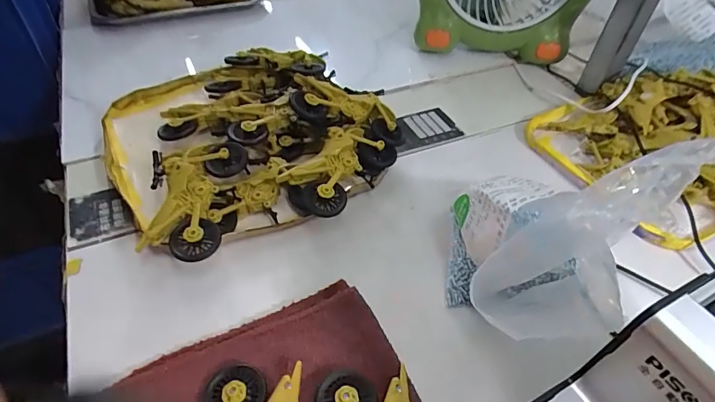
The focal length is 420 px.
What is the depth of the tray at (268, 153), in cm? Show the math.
Edges: (121, 196), (389, 107)
Physical size ≈ 28.5 cm
Apparent size = √((389 − 121)² + (196 − 107)²) = 282 px
Depth = focal length × physical size / apparent size = 420 × 28.5 / 282 = 42.4 cm
